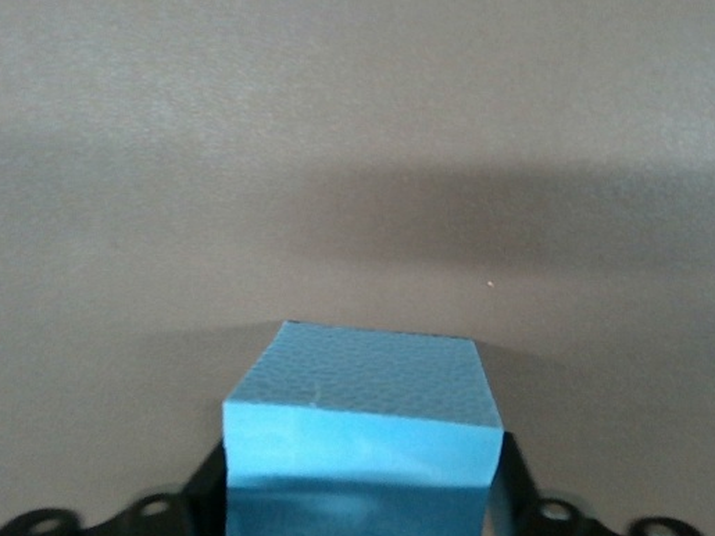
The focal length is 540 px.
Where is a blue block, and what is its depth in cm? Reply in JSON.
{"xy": [364, 432], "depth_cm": 11.0}
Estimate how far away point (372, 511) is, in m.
0.12
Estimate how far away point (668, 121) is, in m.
0.16
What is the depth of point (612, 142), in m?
0.16
